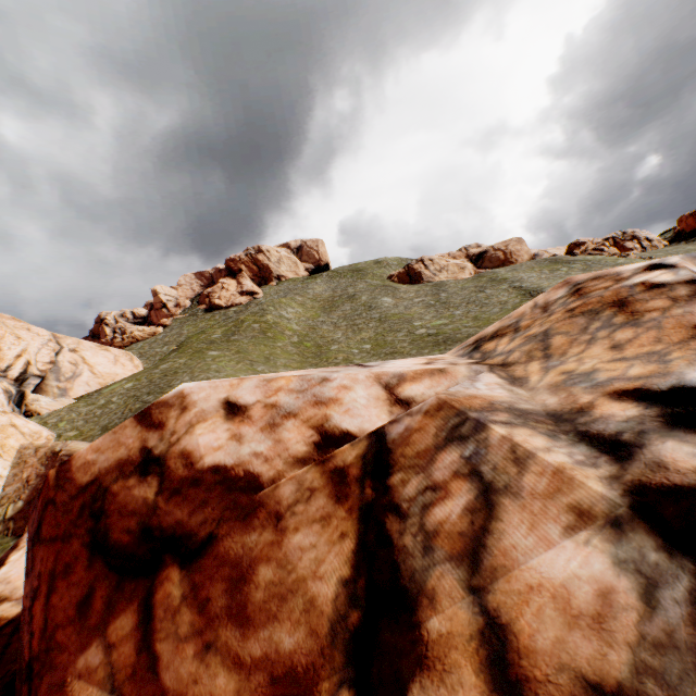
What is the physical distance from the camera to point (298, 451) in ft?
13.9

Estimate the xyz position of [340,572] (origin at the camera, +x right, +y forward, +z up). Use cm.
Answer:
(-6, 312, -201)

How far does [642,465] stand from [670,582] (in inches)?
30.0

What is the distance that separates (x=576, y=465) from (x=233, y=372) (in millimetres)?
25957

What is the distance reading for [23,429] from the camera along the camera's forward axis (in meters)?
19.4

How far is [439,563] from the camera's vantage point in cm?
278

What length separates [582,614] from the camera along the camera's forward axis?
2.16 metres

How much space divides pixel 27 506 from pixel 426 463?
1960 centimetres

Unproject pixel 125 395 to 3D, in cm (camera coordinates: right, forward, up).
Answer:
(-1629, 2548, -346)

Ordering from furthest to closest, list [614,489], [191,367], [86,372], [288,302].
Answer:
[288,302] → [86,372] → [191,367] → [614,489]

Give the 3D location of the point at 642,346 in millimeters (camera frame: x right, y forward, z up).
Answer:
(3248, 3842, 18)

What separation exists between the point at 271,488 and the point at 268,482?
0.26m

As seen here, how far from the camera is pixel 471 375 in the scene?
4910 millimetres

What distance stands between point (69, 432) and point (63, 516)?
2248cm

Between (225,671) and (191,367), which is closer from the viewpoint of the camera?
(225,671)

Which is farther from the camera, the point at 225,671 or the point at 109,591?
the point at 109,591

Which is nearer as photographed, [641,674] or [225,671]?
[641,674]

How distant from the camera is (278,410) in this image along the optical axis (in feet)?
15.1

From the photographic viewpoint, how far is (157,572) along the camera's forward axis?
12.5 feet

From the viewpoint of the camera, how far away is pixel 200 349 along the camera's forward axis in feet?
109

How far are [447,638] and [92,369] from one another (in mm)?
36853

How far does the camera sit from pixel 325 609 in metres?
3.00

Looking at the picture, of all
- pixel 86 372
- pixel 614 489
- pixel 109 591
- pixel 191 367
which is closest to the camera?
pixel 614 489
